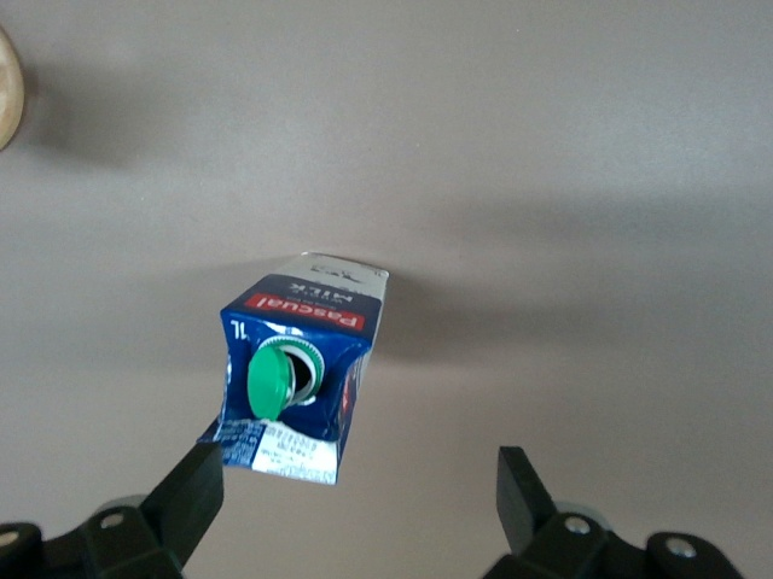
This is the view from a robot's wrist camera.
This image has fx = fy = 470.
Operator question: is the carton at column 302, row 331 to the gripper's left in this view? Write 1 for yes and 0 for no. 1
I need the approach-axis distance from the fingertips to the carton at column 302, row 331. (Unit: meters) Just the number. 0.053
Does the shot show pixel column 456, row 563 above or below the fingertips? below
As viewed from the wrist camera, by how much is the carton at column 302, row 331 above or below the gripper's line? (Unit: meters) up: 0.041
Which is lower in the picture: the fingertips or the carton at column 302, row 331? the fingertips
